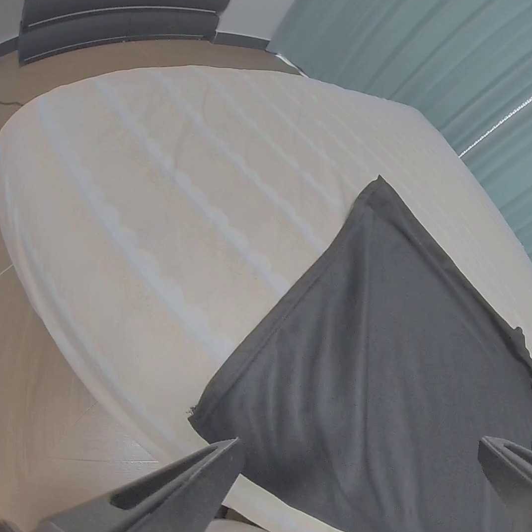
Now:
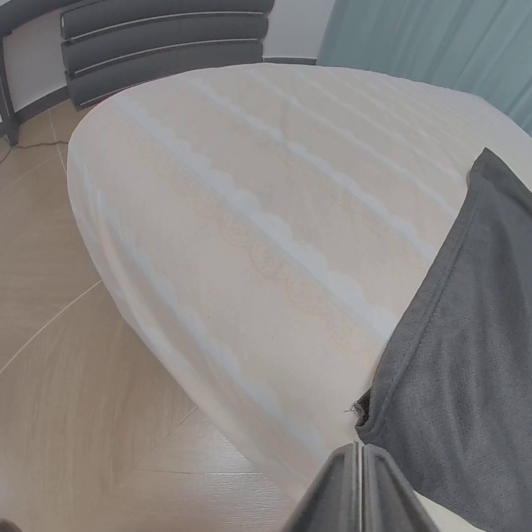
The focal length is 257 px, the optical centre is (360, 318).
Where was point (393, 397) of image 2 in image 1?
[221, 403]
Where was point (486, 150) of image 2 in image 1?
[378, 178]
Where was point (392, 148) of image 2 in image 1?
[279, 175]
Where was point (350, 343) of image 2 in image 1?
[194, 362]
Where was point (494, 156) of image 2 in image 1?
[385, 184]
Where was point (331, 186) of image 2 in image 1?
[203, 221]
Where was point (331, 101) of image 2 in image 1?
[237, 119]
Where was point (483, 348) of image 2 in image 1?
[310, 368]
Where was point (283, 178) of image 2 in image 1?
[163, 213]
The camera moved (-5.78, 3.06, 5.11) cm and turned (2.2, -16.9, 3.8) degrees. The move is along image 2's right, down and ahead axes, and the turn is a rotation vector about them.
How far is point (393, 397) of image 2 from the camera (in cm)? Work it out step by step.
In image 1: (221, 403)
Lens distortion: too large to triangulate
Estimated depth ≈ 12.9 cm
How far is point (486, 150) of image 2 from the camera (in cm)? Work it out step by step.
In image 1: (378, 178)
Lens distortion: too large to triangulate
Estimated depth ≈ 31.1 cm
